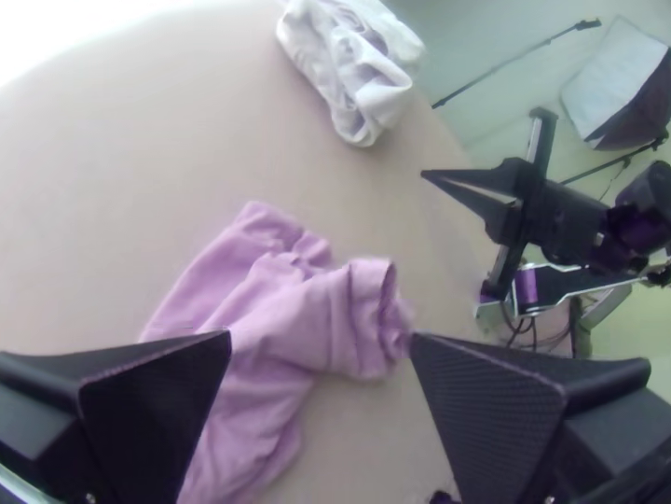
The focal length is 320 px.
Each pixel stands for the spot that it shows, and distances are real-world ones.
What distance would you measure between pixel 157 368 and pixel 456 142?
2.217 feet

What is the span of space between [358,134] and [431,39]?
52.00 inches

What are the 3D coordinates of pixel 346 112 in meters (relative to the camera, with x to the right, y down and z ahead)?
(0.014, -0.168, 0.364)

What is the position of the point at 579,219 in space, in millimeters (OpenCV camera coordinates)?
(170, -23, 176)

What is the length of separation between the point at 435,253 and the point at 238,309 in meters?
0.32

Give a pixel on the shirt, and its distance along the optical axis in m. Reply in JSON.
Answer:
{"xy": [268, 327], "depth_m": 0.219}

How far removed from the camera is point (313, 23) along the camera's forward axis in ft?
1.02

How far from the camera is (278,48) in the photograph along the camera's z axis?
0.38 meters

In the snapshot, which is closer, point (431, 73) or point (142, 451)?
point (142, 451)

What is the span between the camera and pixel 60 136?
0.624 feet

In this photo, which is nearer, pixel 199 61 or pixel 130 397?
pixel 130 397

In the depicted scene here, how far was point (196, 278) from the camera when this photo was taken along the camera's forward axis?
0.800 feet

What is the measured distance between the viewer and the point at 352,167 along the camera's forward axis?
0.39 metres

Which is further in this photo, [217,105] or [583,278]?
[583,278]

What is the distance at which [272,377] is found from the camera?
0.24 metres

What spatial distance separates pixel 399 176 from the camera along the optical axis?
1.477 feet

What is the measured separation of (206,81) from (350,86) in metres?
0.17

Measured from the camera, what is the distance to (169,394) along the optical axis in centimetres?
6.7
